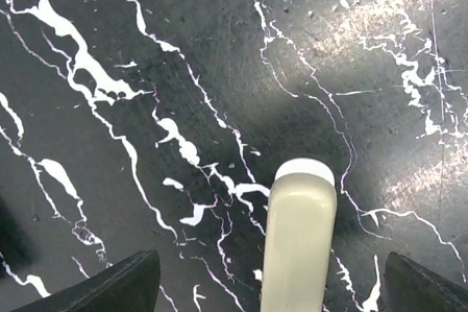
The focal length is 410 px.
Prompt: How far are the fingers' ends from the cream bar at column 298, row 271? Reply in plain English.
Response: Straight-line range from the fingertips to the cream bar at column 298, row 271: 28 millimetres.

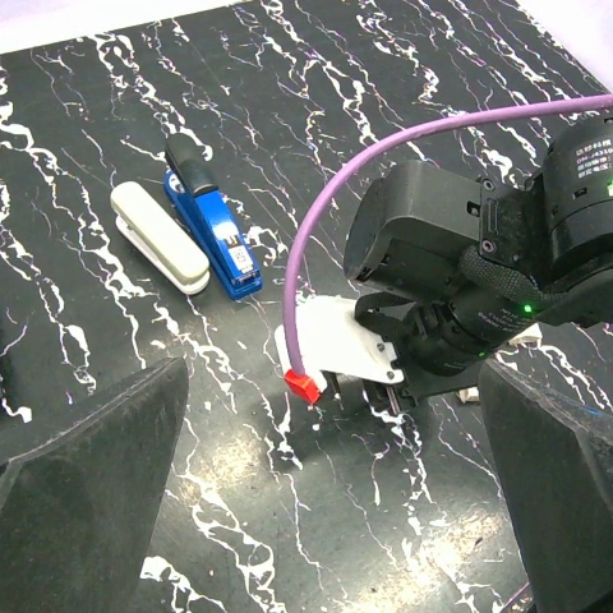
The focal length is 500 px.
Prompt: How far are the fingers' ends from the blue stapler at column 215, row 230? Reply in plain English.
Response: Straight-line range from the fingertips to the blue stapler at column 215, row 230: 313 millimetres.

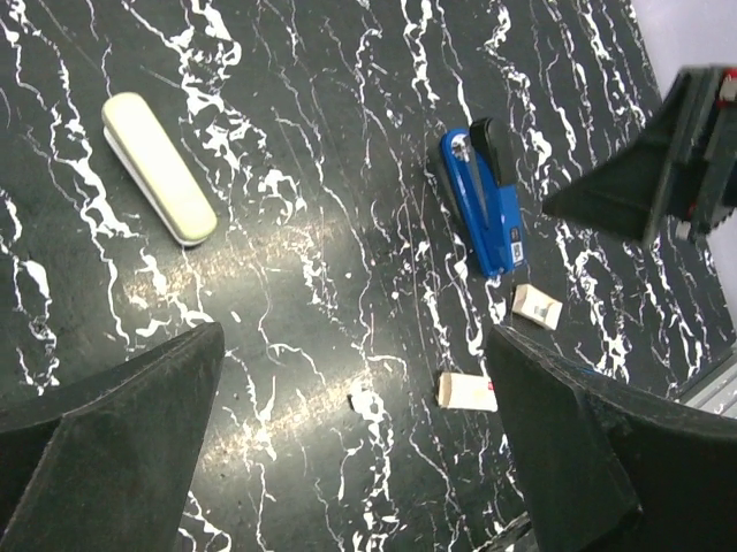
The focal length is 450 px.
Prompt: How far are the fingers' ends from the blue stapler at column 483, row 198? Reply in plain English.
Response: Straight-line range from the fingertips to the blue stapler at column 483, row 198: 326 millimetres.

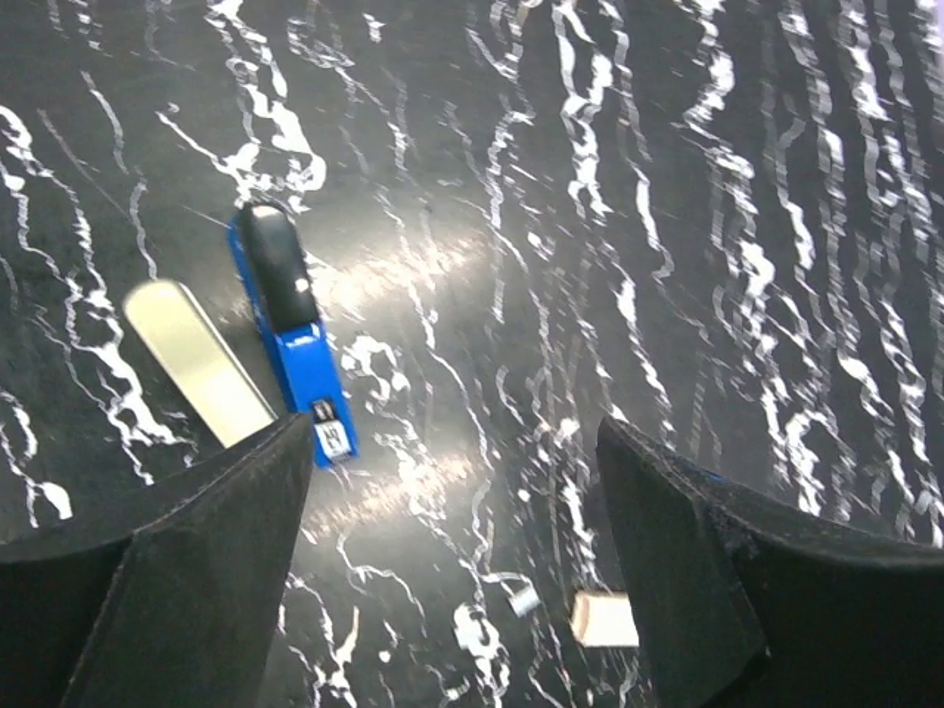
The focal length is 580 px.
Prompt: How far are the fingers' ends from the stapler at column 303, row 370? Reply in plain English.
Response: Straight-line range from the fingertips to the stapler at column 303, row 370: 170 millimetres.

